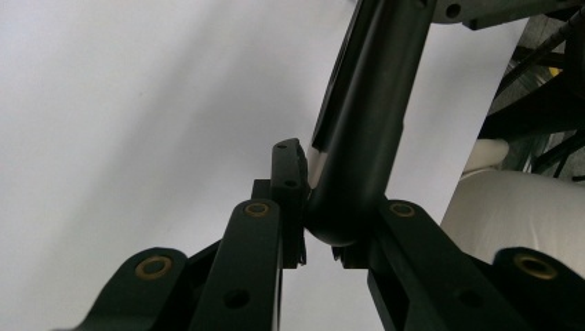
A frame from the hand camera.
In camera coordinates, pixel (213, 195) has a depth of 212 mm.
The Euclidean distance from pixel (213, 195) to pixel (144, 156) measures 52 mm.
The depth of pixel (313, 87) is 239 mm.
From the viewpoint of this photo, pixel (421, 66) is 272 mm away.
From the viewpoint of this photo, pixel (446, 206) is 273 mm away.
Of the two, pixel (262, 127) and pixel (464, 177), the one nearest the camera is pixel (262, 127).
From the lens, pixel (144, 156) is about 199 mm away.
